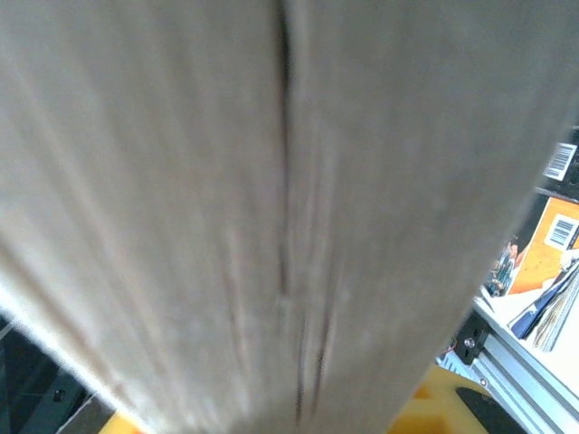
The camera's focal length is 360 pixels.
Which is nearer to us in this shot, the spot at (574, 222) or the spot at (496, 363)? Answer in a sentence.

The spot at (574, 222) sits closer.

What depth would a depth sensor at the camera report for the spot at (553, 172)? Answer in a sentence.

The spot at (553, 172) sits about 39.4 centimetres away.

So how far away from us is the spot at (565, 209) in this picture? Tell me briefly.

37.8 centimetres.

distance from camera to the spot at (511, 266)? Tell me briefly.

43.2 centimetres.

